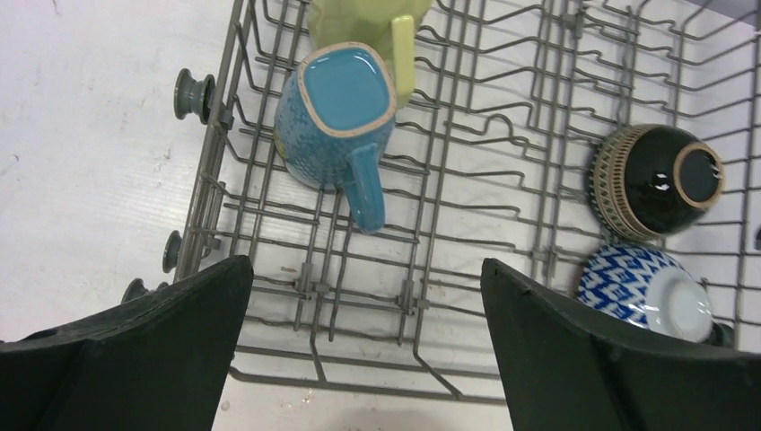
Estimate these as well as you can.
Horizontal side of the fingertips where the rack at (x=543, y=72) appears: right
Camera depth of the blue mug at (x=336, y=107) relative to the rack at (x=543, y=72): closer.
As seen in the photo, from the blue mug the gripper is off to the right.
